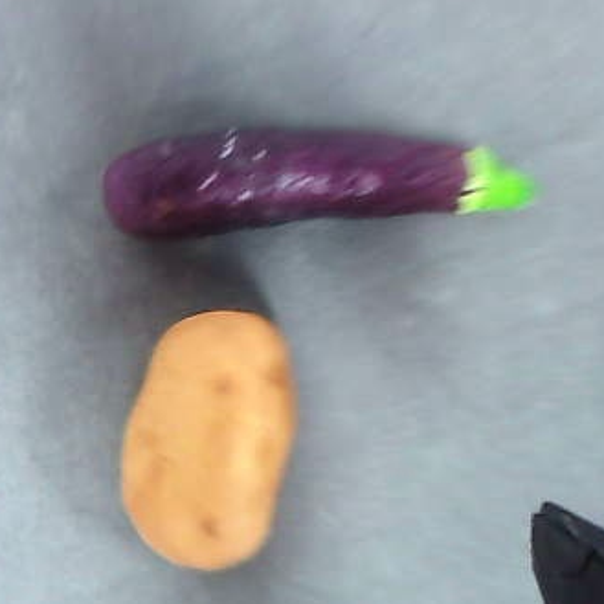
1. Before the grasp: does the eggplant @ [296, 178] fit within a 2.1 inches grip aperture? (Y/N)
Y.
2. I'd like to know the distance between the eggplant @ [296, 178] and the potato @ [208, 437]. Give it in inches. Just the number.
4.2
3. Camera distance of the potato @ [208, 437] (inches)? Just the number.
11.1
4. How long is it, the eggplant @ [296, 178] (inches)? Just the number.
6.1
